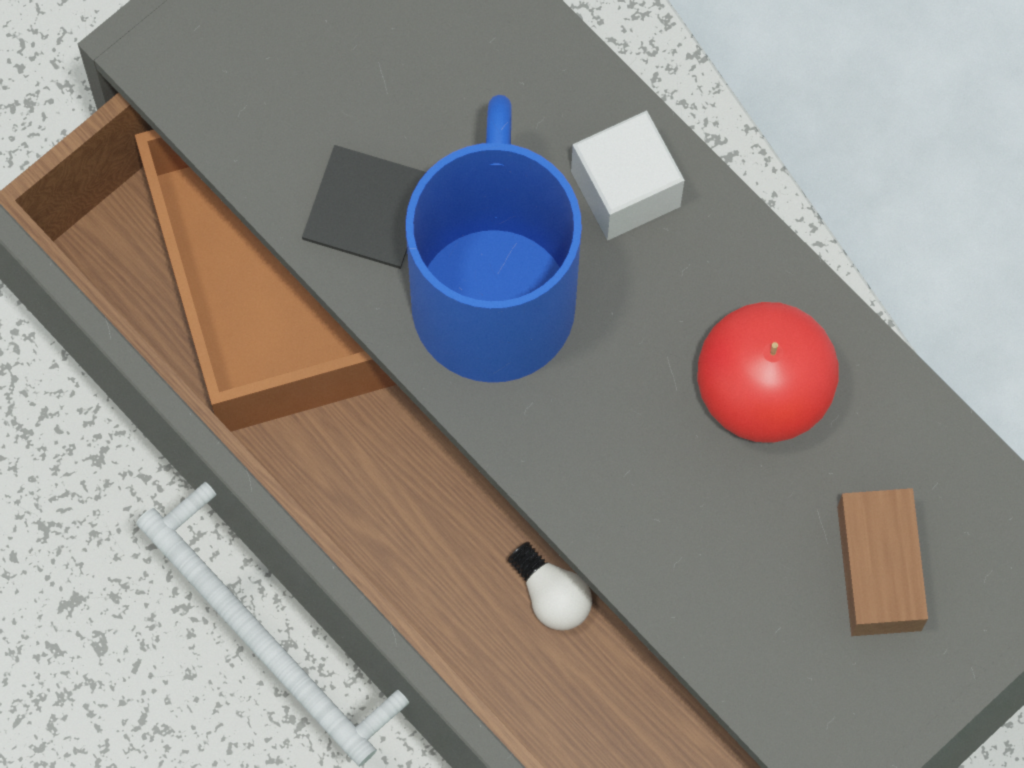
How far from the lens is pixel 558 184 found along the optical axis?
1.40 m

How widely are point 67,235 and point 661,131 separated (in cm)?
29.7

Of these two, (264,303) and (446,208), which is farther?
(264,303)

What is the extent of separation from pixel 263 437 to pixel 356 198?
143mm

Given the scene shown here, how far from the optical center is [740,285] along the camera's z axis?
148.9 centimetres

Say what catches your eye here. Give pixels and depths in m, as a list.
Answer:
- block [627, 175]: 1.465 m

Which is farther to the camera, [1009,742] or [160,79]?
[1009,742]

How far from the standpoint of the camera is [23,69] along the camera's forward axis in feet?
5.79

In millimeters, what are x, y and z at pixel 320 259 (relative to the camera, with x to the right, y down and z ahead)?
(-84, -55, 1491)

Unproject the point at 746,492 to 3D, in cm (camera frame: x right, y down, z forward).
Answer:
(10.1, 4.7, 146.1)

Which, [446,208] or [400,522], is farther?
[400,522]

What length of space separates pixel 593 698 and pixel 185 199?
1.011 feet

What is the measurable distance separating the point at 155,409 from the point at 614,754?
0.26m

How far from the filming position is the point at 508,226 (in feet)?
4.87

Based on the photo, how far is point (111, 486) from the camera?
1699mm

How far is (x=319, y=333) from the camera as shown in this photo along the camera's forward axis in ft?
5.22

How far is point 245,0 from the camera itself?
60.14 inches

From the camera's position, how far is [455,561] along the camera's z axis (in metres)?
1.56
